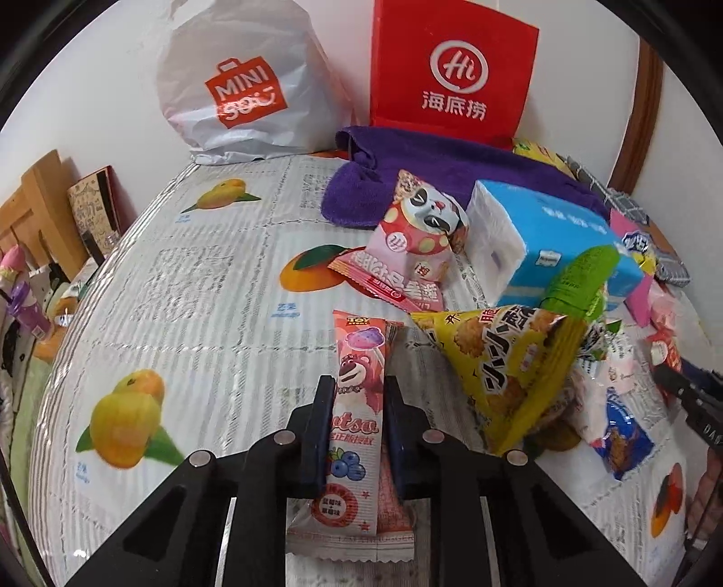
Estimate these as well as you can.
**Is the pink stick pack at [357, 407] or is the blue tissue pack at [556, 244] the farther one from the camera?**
the blue tissue pack

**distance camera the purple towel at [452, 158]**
about 337 millimeters

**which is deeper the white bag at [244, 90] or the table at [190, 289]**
the white bag

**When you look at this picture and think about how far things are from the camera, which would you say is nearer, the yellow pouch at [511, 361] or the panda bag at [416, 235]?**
the yellow pouch

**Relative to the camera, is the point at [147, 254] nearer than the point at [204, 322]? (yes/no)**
no

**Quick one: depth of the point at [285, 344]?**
about 147 millimeters

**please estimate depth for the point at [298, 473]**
about 67 millimeters

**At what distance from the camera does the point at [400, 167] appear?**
about 301 millimeters

